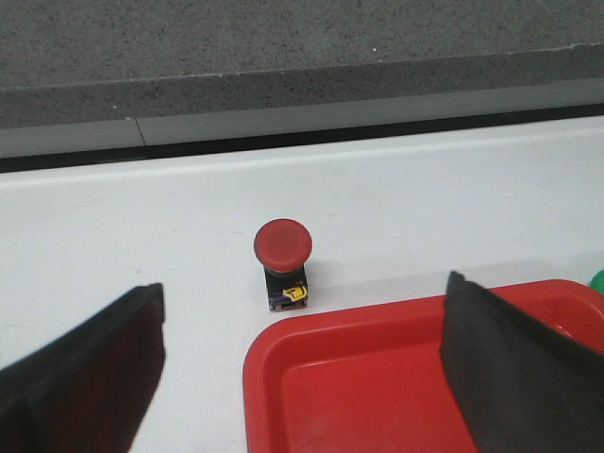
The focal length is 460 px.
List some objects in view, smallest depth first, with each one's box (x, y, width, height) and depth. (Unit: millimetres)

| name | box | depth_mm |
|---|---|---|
| small bottle with red cap | [254, 219, 58, 91] | 301 |
| red plastic tray | [243, 280, 361, 173] | 324 |

